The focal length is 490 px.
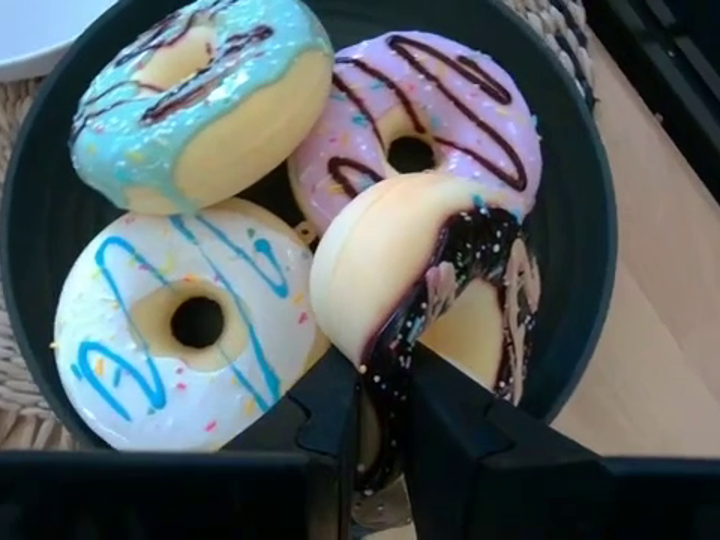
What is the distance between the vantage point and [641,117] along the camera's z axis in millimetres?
212

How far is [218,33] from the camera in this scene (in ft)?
0.452

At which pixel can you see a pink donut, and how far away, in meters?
(425, 126), 0.152 meters

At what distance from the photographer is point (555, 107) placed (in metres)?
0.168

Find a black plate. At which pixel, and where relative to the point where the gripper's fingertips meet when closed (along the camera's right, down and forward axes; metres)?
(582, 302), offset (0.069, -0.010, 0.051)

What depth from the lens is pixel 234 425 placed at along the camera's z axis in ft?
0.434

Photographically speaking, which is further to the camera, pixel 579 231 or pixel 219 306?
pixel 579 231

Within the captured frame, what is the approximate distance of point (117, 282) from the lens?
0.138 m

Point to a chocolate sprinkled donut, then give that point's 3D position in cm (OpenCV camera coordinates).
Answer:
[447,285], at (1.7, 0.3, 9.5)

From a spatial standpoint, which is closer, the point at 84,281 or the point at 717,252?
the point at 84,281

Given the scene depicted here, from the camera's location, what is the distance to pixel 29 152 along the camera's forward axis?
0.150 meters

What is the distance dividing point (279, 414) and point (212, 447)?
0.075 metres

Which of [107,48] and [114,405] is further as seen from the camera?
[107,48]

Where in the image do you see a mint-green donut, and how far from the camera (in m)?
(200, 90), 0.121 m

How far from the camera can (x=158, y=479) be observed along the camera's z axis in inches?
1.31

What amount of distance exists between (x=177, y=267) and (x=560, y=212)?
0.410ft

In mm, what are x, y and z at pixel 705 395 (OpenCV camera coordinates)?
(132, 48, 191)

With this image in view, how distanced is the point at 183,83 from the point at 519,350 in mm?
109

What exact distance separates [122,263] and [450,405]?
109 mm

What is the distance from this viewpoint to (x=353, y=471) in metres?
0.082

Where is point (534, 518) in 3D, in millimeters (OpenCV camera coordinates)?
(16, 23, 46)
